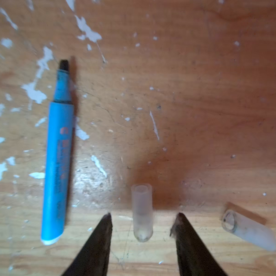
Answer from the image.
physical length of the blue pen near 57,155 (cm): 12.3
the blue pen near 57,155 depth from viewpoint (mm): 104
